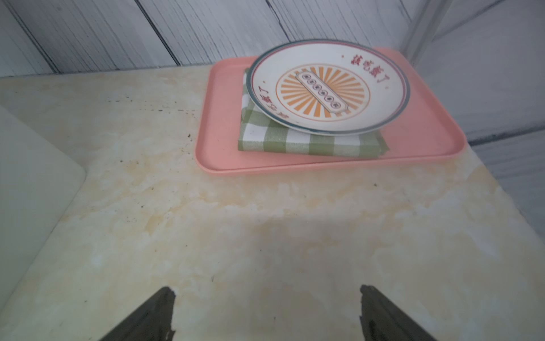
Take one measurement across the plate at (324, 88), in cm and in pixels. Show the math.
Actual size ≈ 18.3 cm
Edges: (246, 82), (409, 92)
Size in the image = √((409 − 246)² + (92 − 82)²) = 163 px
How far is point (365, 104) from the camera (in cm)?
22.2
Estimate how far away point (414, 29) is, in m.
0.322
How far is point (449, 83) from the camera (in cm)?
29.5
